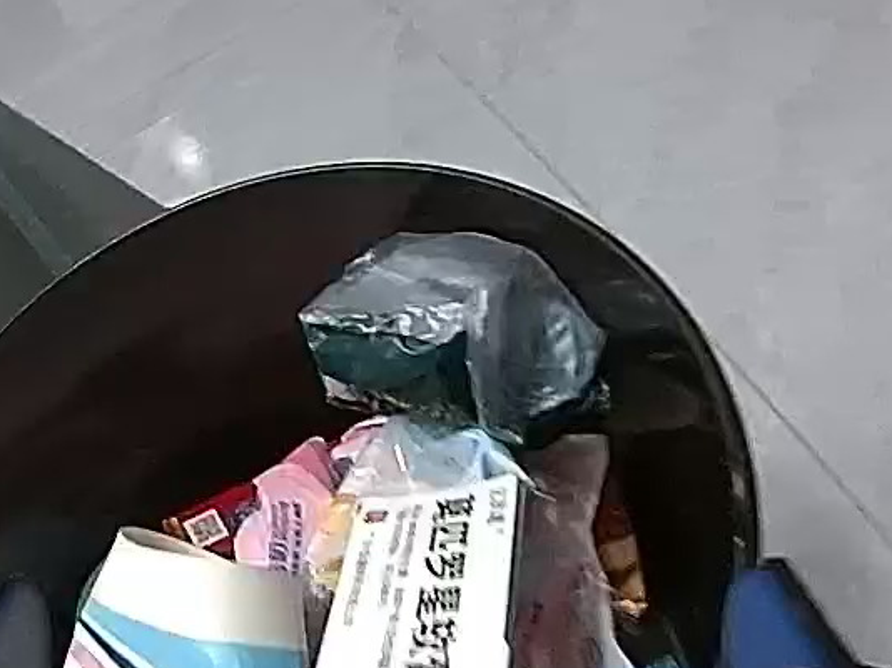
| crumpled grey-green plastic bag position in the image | (453, 334) |
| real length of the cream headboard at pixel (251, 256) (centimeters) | cream headboard not visible |
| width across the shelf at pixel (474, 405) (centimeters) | not found |
